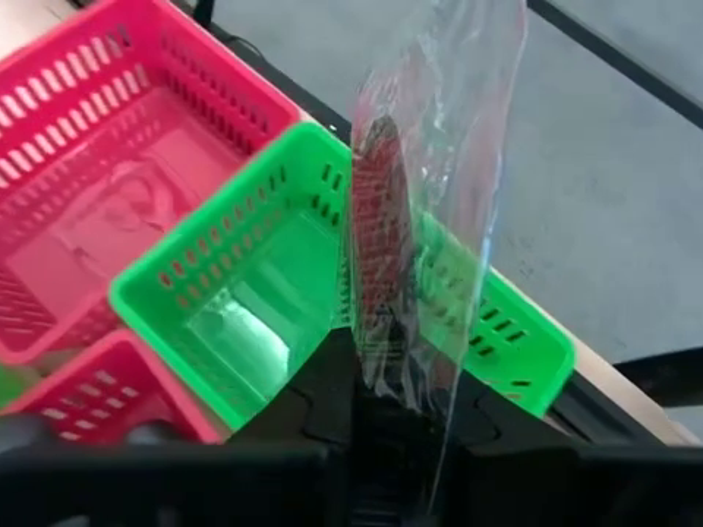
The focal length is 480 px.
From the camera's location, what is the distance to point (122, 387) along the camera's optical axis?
0.19m

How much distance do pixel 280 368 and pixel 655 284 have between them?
1.34 meters

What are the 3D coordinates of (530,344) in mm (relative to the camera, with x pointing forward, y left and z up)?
(209, -77, -35)

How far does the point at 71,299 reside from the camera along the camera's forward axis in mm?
224

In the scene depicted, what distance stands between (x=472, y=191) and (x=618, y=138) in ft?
5.30

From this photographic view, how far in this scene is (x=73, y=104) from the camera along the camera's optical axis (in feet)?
0.77

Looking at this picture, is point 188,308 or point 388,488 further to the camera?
point 188,308

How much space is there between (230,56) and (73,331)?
139 mm

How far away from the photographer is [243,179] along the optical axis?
196 mm

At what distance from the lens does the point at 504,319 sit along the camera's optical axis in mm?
212

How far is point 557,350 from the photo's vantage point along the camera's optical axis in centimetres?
19.7

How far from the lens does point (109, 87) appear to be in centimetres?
24.4

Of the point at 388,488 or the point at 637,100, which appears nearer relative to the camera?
the point at 388,488

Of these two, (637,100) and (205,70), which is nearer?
(205,70)

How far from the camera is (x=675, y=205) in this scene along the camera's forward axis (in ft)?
4.55

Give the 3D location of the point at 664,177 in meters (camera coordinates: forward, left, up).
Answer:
(1.417, -0.905, 0.248)

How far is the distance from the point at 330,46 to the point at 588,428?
4.581 ft
